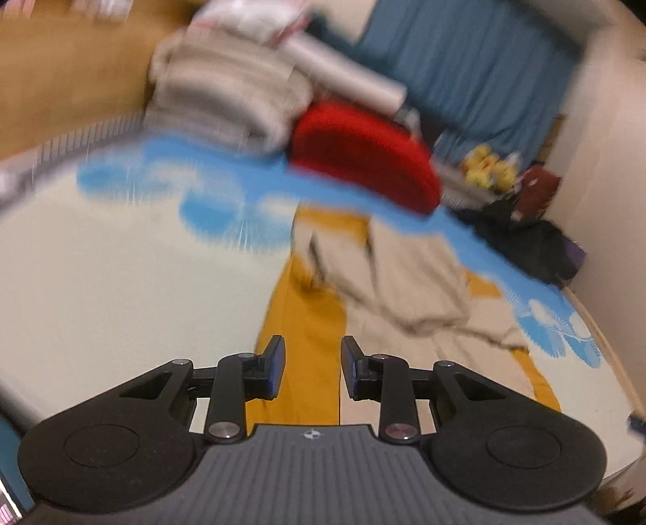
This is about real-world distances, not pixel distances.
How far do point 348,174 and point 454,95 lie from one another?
1517 millimetres

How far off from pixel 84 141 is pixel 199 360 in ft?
2.755

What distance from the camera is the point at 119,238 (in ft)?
1.416

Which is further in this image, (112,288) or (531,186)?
(531,186)

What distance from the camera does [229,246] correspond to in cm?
52.3

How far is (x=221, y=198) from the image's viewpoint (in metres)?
0.660

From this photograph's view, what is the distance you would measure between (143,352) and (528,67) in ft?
9.133

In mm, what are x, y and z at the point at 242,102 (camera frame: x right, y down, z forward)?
(-241, -558, 867)

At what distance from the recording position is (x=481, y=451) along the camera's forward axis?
0.048 metres

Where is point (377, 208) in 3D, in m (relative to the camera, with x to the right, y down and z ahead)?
(0.208, -0.204, 0.964)

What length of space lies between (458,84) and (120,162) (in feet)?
7.205

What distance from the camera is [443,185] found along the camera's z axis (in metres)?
1.495

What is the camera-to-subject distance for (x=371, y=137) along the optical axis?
91.5 centimetres

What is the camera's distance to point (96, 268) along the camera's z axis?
0.362 meters

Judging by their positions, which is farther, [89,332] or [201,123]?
[201,123]

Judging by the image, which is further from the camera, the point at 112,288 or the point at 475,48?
the point at 475,48

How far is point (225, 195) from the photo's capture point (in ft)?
2.217
